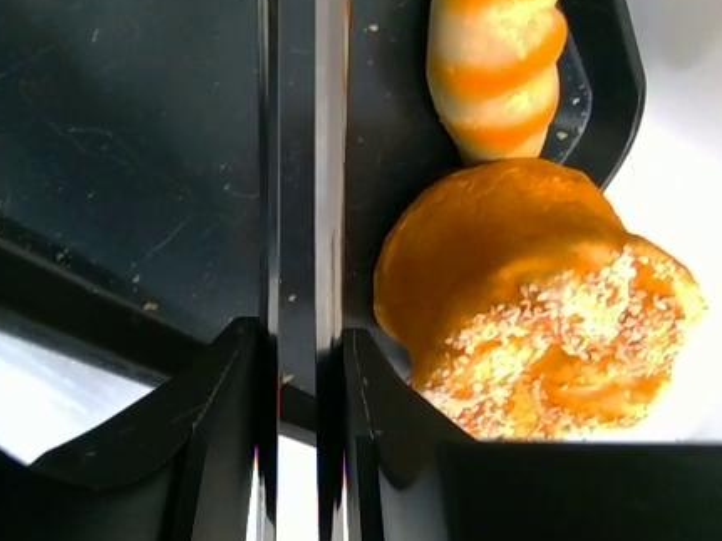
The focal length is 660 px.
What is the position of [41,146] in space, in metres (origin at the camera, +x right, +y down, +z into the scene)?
(-0.086, -0.033, 0.172)

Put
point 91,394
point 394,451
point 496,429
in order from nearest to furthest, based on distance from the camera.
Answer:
point 394,451
point 91,394
point 496,429

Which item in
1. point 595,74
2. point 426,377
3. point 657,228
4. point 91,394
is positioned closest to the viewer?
point 91,394

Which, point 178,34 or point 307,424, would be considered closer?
point 178,34

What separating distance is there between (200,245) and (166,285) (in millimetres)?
18

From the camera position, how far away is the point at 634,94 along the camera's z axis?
33.3cm

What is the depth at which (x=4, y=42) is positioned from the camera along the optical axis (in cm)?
15.5

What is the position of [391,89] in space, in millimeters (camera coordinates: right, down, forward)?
(11, -69, 250)

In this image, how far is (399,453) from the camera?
7.7 cm

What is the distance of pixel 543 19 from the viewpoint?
0.236 meters

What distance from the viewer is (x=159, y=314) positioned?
0.222m

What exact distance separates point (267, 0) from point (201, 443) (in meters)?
0.155

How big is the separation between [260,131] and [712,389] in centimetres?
59.5

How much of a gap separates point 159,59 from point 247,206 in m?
0.061

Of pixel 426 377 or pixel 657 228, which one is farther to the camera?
pixel 657 228

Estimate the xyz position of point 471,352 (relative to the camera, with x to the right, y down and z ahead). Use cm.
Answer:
(3.8, 2.8, 23.0)

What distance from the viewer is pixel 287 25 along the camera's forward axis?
0.209 m

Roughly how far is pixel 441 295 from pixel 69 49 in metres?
0.145

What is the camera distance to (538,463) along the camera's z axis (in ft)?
0.113

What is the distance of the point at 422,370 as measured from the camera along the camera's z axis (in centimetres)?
24.3

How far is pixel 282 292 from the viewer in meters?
0.260

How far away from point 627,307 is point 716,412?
21.76 inches

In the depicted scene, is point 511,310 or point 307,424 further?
point 307,424
